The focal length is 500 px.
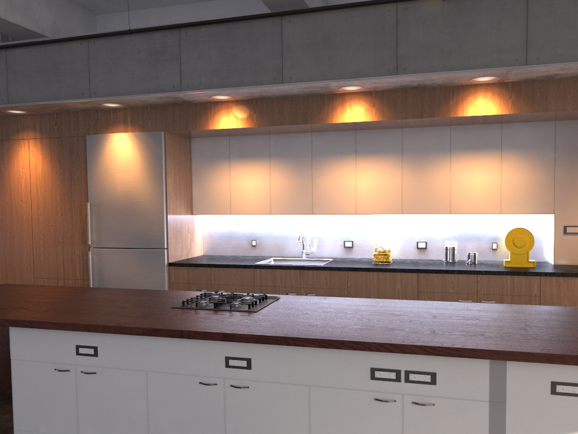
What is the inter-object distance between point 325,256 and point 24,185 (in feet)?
11.8

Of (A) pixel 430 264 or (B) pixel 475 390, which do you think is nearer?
(B) pixel 475 390

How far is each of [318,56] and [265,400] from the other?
289 cm

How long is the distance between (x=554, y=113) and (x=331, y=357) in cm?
316

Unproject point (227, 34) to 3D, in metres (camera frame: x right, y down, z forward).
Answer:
(-0.75, -1.75, 4.53)

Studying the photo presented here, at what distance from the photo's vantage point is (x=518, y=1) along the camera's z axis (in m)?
3.89

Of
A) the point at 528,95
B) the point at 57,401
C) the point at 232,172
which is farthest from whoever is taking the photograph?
the point at 232,172

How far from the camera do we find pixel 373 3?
4077 mm

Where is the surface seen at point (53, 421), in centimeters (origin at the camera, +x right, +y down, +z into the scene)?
(-168, 127, 327)

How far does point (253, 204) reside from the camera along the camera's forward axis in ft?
18.6

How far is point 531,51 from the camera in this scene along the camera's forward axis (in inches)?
153

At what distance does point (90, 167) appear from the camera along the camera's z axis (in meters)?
5.51

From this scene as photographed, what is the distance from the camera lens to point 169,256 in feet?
17.6

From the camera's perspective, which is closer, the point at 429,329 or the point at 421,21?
the point at 429,329

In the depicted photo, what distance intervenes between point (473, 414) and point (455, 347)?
0.40 m

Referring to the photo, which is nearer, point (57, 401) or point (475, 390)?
point (475, 390)

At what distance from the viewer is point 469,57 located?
4.01m

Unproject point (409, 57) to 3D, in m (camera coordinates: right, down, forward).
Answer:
(0.82, -1.40, 4.13)

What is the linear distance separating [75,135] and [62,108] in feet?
1.05

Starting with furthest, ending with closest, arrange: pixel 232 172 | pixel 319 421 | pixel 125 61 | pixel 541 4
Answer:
pixel 232 172 > pixel 125 61 > pixel 541 4 > pixel 319 421

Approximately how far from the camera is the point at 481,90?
4462 millimetres

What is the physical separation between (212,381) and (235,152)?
3262 mm

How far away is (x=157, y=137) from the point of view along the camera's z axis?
528cm
